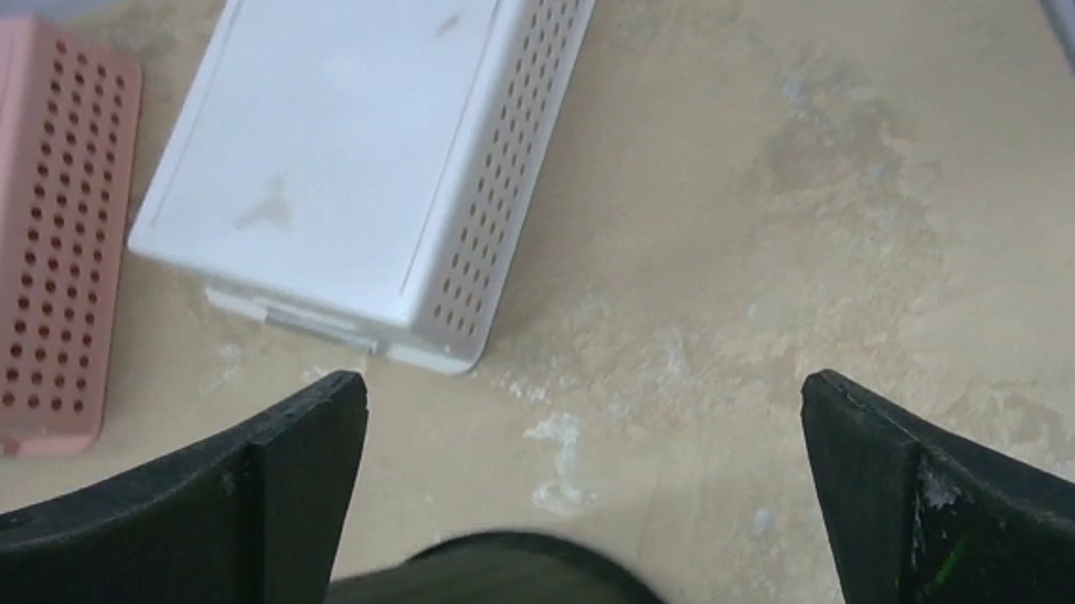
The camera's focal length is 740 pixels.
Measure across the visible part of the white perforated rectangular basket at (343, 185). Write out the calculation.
True size ≈ 20.9 cm
Edges: (212, 42), (544, 148)
Apparent size = √((544 − 212)² + (148 − 42)²) = 349 px
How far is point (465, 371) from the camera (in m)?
0.45
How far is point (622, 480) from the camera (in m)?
0.42
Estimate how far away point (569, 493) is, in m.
0.43
